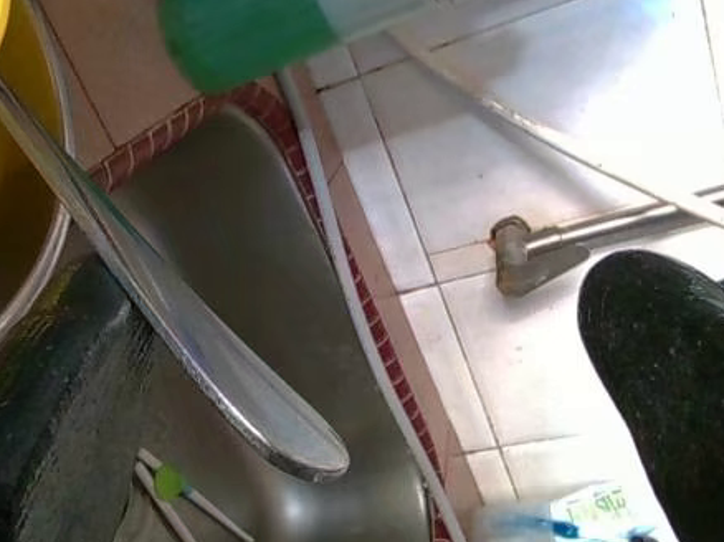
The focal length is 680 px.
Which has the larger depth value, the spot at (205, 104) or the spot at (187, 503)? Answer: The spot at (187, 503).
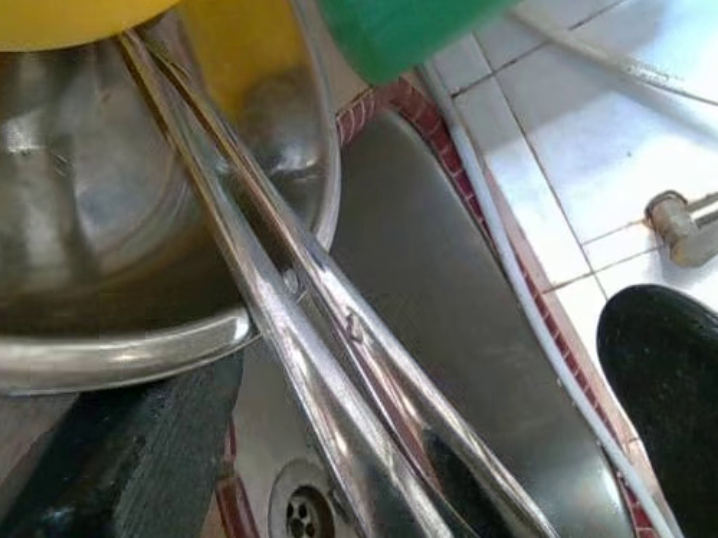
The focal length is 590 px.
Which has the larger depth value, the spot at (114, 133) or the spot at (592, 169)? Answer: The spot at (592, 169).
